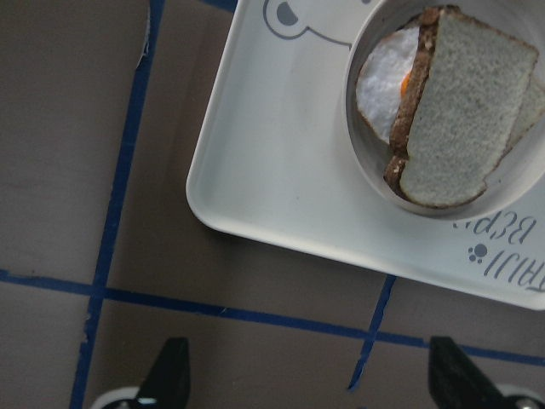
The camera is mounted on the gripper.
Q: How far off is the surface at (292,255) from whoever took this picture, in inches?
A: 14.6 in
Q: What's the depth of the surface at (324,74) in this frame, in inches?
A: 13.0 in
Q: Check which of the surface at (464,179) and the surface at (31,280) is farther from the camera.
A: the surface at (31,280)
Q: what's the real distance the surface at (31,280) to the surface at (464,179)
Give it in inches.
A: 14.5 in
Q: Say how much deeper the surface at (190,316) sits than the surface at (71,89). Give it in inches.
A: 2.2 in
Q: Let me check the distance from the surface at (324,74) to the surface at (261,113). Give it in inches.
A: 2.5 in
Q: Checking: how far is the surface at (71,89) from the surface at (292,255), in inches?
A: 9.2 in
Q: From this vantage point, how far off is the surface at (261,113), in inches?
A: 12.9 in
